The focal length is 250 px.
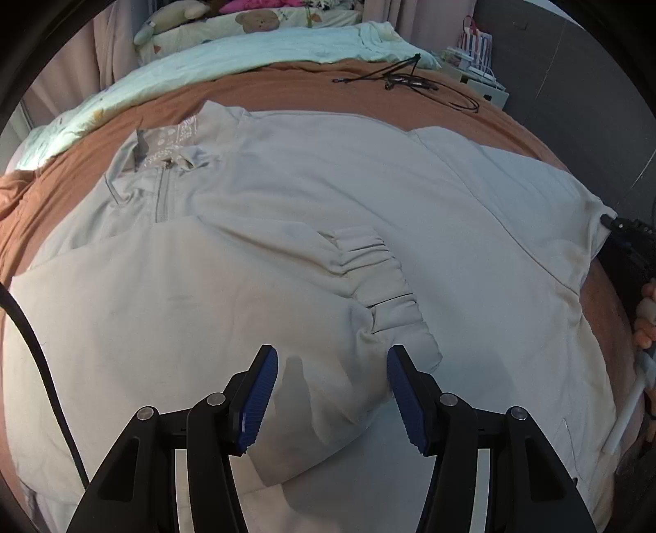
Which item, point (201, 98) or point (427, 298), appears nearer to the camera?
point (427, 298)

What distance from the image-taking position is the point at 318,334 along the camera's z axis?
13.2cm

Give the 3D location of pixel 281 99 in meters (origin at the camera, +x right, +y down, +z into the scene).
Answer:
(-0.073, -0.286, 0.309)

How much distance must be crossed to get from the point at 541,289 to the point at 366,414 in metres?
0.180

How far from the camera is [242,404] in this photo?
71mm

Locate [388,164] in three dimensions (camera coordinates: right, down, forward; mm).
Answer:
(58, -116, 221)

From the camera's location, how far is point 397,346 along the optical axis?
0.352 ft

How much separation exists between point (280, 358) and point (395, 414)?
71 mm

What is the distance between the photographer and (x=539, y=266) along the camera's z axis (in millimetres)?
169

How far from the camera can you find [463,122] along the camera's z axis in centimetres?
31.9

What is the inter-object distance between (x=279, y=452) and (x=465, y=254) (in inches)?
7.03

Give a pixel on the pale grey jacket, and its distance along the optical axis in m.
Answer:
(369, 197), 0.195 m

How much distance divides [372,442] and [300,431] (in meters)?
0.040

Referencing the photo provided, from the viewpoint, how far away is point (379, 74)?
0.396 metres

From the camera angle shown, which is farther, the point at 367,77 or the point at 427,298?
the point at 367,77

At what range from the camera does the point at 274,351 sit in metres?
0.109

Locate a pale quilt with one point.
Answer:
(230,53)

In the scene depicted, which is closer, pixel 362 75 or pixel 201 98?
pixel 201 98

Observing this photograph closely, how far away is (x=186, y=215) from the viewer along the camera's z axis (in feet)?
0.608

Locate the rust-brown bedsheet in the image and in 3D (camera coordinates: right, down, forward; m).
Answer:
[287, 88], at (-0.072, -0.338, 0.335)
